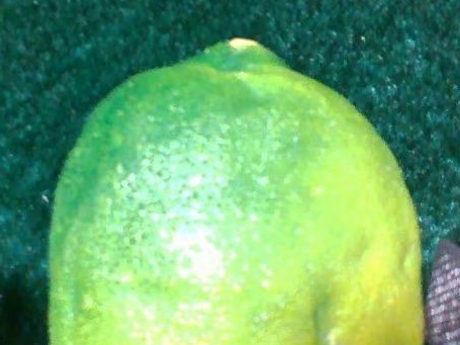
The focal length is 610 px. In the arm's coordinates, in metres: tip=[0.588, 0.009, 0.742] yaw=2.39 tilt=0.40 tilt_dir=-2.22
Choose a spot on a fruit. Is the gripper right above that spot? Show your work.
Fruit: at (235, 234)
Where the gripper would land: (192, 292)
Gap right in the picture ≈ 0.006 m
Gap up in the picture ≈ 0.019 m
Picture right, in the arm's axes = (cos(yaw), sin(yaw)) = (cos(2.39), sin(2.39)) = (-0.731, 0.683)
Picture up, in the arm's axes = (-sin(yaw), cos(yaw)) = (-0.683, -0.731)
Move = gap right * picture right + gap up * picture up = 0.006 * (-0.731, 0.683) + 0.019 * (-0.683, -0.731) = (-0.017, -0.010) m
New position = tip + move = (0.588, 0.009) + (-0.017, -0.010) = (0.571, -0.001) m
Distance to move = sqrt((-0.017)^2 + (-0.010)^2) = 0.01972 m
Lined up (within 0.02 m)? 0.01972 < 0.02, so yes
